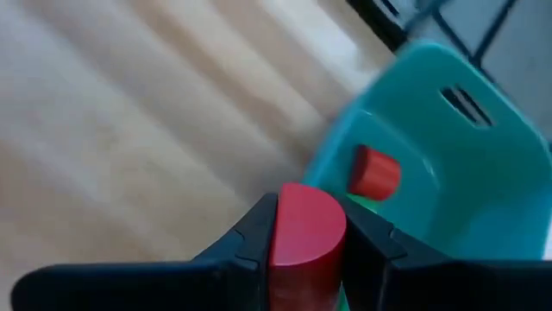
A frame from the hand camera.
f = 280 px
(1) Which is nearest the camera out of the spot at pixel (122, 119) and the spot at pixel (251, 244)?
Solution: The spot at pixel (251, 244) is closest.
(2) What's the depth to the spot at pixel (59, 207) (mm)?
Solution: About 158 mm.
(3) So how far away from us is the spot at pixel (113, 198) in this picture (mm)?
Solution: Close to 167 mm.
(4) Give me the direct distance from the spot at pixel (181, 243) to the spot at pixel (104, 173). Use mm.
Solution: The distance is about 63 mm.
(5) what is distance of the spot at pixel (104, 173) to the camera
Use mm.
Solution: It's 167 mm away.
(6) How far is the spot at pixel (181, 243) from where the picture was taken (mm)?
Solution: It's about 178 mm away.
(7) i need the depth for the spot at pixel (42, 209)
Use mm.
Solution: 155 mm.
